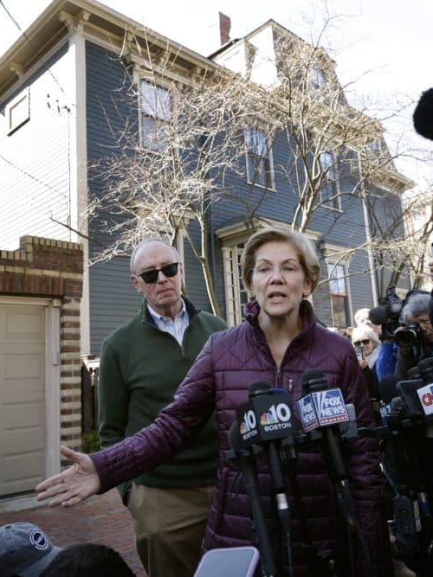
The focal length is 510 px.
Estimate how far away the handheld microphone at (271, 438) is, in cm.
130.8
